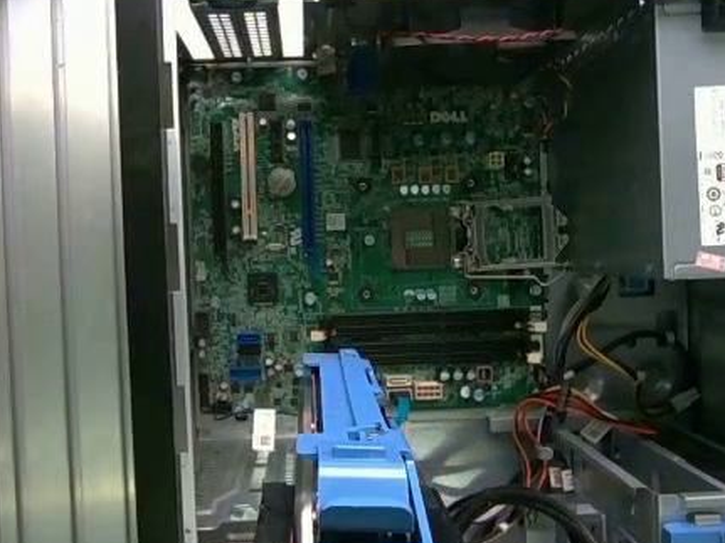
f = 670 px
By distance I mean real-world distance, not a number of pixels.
| est. distance the spot at (616, 27) to the spot at (58, 150) | 37.1 cm. |
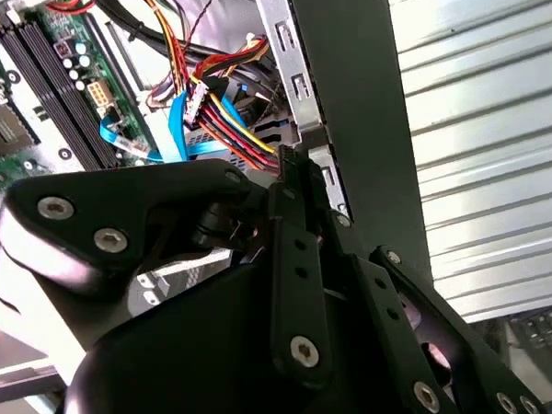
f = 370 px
| est. distance the spot at (493, 133) to the spot at (436, 246) | 13.9 cm. |
